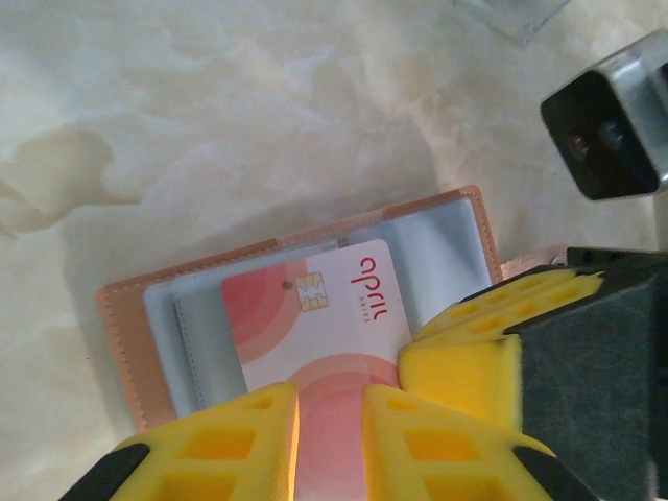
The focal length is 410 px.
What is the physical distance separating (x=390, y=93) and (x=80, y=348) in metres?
0.154

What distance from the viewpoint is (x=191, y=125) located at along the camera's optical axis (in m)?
0.140

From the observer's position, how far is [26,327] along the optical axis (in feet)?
0.377

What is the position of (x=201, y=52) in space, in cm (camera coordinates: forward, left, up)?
(14.3, 4.4, 7.1)

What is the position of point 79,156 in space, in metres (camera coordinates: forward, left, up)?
(0.124, 0.075, 0.030)

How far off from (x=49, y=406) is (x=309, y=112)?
0.131m

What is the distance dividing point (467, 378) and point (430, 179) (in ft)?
0.338

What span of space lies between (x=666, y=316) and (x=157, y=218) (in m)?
0.152

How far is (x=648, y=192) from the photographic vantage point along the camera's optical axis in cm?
12.5

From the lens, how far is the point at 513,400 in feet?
0.336

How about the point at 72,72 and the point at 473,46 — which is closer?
the point at 72,72

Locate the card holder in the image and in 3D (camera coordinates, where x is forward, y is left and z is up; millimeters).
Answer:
[118,325], at (126, 64, -22)

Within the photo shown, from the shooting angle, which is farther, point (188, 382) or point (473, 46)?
point (473, 46)

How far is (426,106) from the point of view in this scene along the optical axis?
0.189 meters

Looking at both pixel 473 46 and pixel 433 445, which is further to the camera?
pixel 473 46

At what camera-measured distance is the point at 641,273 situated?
10.7 cm

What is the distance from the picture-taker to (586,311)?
0.101 metres

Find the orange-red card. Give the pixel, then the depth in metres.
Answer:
(314, 329), 0.149 metres

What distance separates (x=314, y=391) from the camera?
14.5 cm
